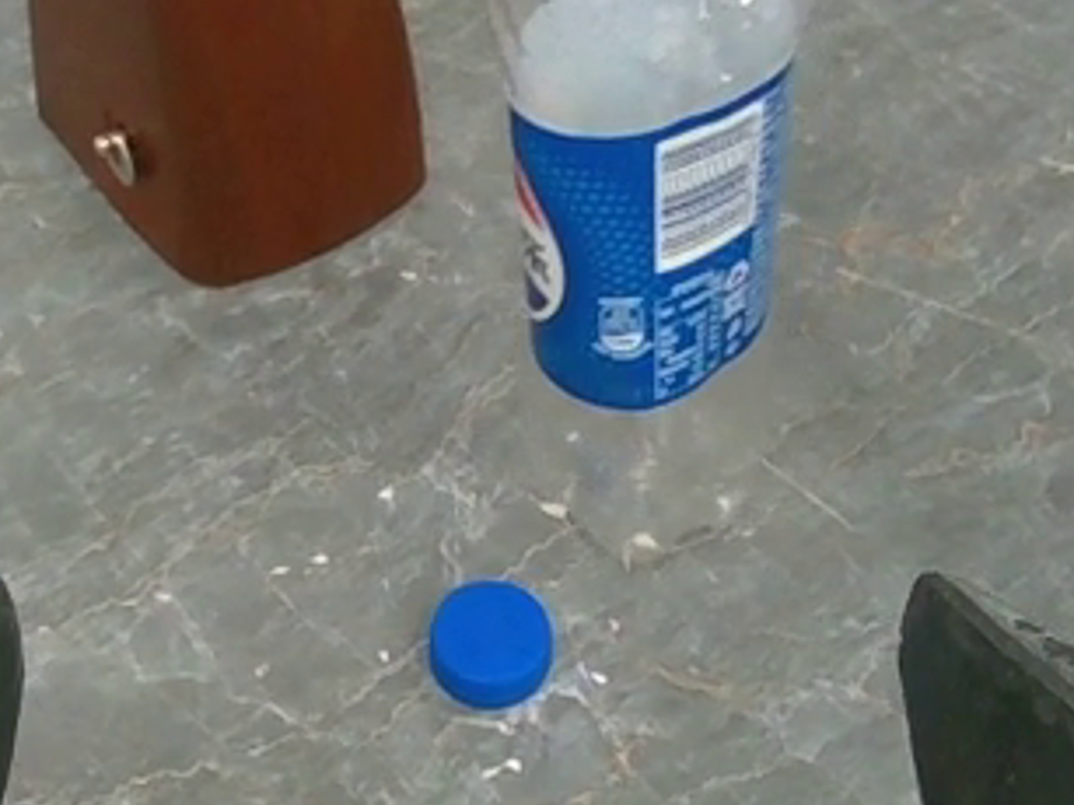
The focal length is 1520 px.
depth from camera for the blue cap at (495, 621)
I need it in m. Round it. 0.37 m
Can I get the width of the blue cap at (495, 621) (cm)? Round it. 3 cm
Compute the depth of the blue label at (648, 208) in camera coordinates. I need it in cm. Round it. 29 cm
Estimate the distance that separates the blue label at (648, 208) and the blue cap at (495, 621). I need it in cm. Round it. 12 cm
